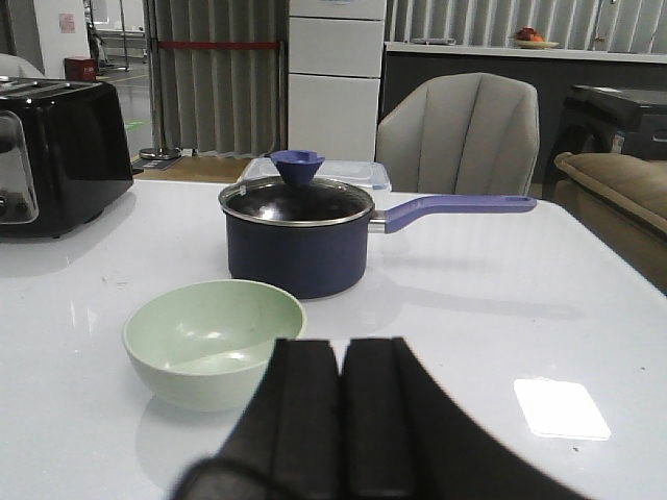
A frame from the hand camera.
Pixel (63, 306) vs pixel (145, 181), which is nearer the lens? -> Looking at pixel (63, 306) and pixel (145, 181), the camera sits closer to pixel (63, 306).
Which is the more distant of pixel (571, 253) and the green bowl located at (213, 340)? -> Of pixel (571, 253) and the green bowl located at (213, 340), the one farther from the camera is pixel (571, 253).
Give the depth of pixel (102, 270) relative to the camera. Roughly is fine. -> Along the camera's viewing axis, pixel (102, 270) is 587 mm out.
